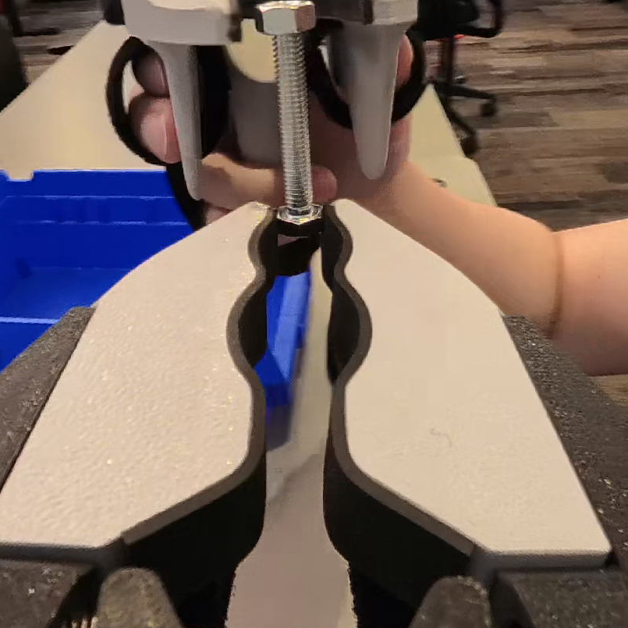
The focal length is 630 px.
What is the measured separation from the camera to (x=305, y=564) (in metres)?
0.379

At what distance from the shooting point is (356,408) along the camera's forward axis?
81mm

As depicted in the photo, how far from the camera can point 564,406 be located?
0.083 m

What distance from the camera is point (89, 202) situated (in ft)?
1.877

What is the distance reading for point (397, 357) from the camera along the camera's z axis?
89mm

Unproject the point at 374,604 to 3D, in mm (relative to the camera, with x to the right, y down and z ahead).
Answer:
(31, 151, 351)

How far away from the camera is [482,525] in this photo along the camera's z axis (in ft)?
0.227

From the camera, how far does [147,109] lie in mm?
186

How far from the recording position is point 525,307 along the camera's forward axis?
395mm
